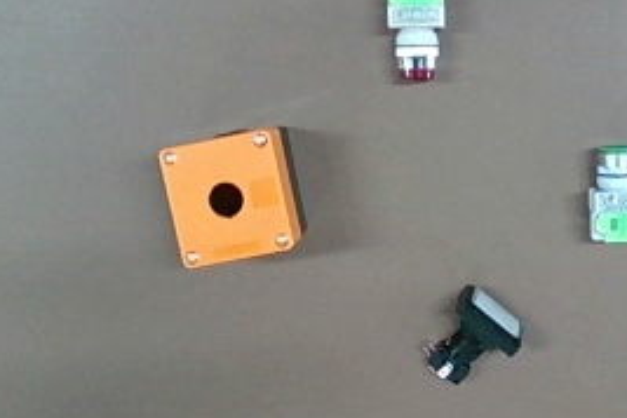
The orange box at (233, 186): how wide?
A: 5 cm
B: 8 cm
B
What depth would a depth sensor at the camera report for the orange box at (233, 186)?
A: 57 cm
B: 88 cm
A
